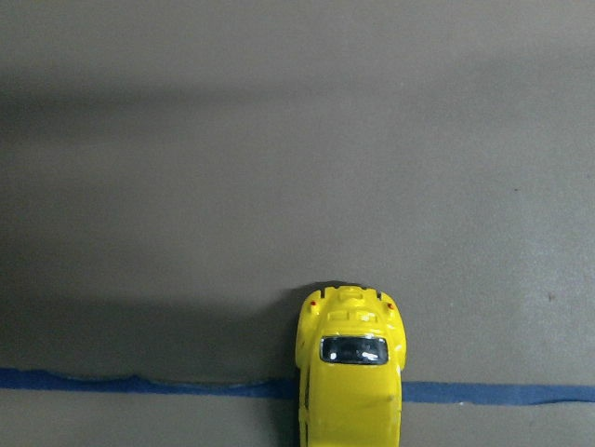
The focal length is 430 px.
Question: camera to the surface at 483,79 distance pls
(Unit: cm)
Answer: 19.8 centimeters.

Question: How far back from the lens is the surface at 133,28 in cm?
Answer: 20.5 centimeters.

Question: Is it the case that the surface at 350,416 lies farther from the camera than the surface at 288,378?
Answer: No.

